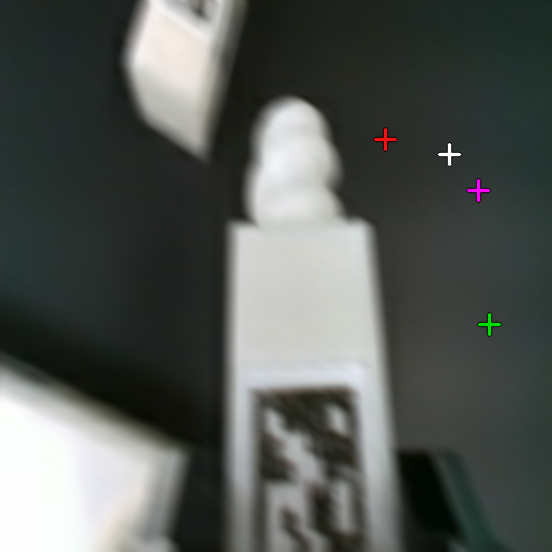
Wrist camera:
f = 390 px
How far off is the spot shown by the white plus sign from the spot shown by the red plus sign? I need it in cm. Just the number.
3.5

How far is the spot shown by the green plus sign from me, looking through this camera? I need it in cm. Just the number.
19.5

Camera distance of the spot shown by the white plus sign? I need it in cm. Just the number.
20.4

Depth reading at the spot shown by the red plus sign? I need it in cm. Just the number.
19.9

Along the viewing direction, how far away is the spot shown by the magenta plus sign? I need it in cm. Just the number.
20.3

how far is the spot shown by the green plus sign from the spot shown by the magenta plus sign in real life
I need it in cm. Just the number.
3.9

